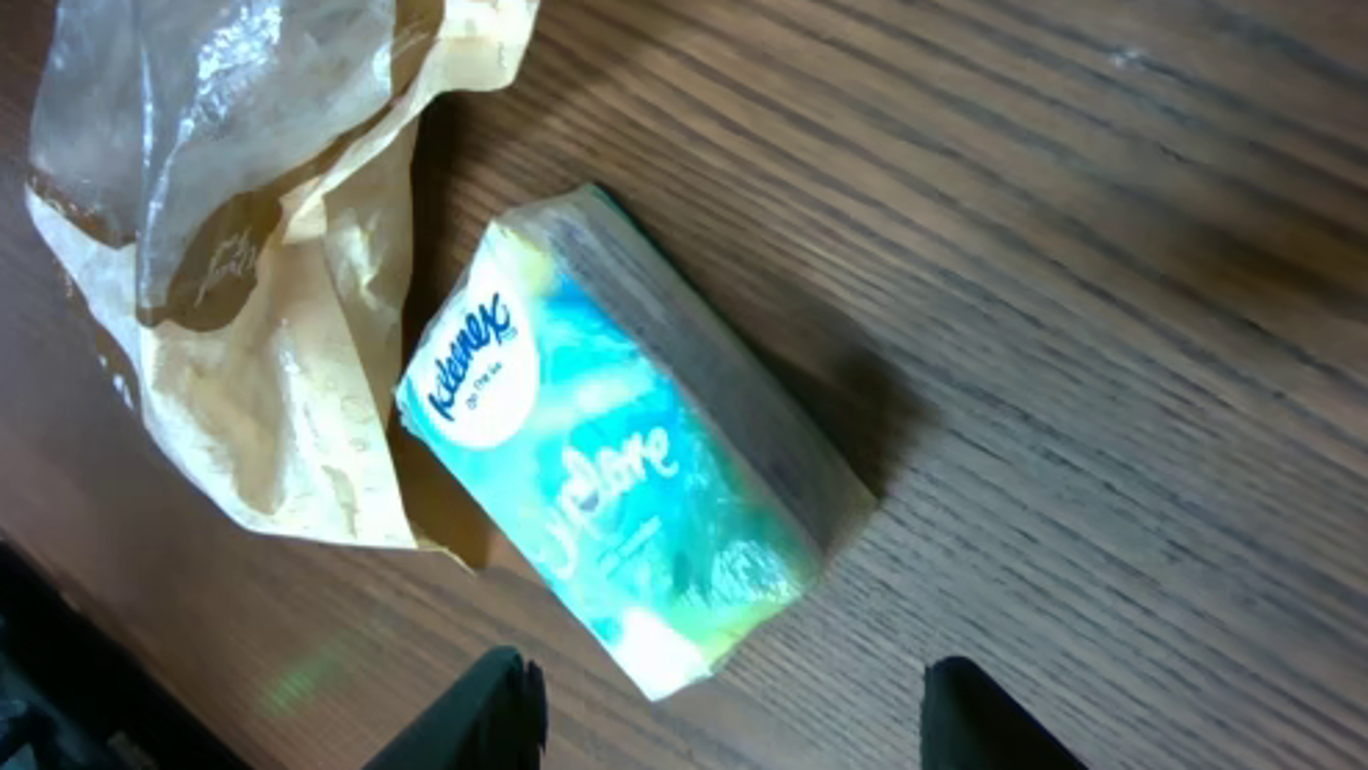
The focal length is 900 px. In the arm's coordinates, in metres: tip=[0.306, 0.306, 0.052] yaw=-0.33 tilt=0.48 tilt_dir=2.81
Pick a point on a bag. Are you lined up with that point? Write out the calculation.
Bag: at (283, 1)
Where the gripper would land: (929, 454)
Error right in the image ≈ -0.066 m
Error up in the image ≈ 0.067 m
Image right, in the arm's axes = (cos(yaw), sin(yaw)) = (cos(-0.33), sin(-0.33)) = (0.946, -0.324)
Image up, in the arm's axes = (-sin(yaw), cos(yaw)) = (0.324, 0.946)
Move = error right × image right + error up × image up = -0.066 × (0.946, -0.324) + 0.067 × (0.324, 0.946) = (-0.041, 0.085) m
Target = tip + move = (0.306, 0.306) + (-0.041, 0.085) = (0.265, 0.391) m
Distance to move = √((-0.041)² + 0.085²) = 0.094 m
Lined up (within 0.02 m)? 0.094 ≥ 0.02, so no
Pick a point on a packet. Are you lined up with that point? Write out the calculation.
Packet: at (591, 403)
Where the gripper would land: (929, 454)
Error right in the image ≈ -0.047 m
Error up in the image ≈ 0.009 m
Image right, in the arm's axes = (cos(yaw), sin(yaw)) = (cos(-0.33), sin(-0.33)) = (0.946, -0.324)
Image up, in the arm's axes = (-sin(yaw), cos(yaw)) = (0.324, 0.946)
Move = error right × image right + error up × image up = -0.047 × (0.946, -0.324) + 0.009 × (0.324, 0.946) = (-0.042, 0.024) m
Target = tip + move = (0.306, 0.306) + (-0.042, 0.024) = (0.264, 0.330) m
Distance to move = √((-0.042)² + 0.024²) = 0.048 m
Lined up (within 0.02 m)? 0.048 ≥ 0.02, so no
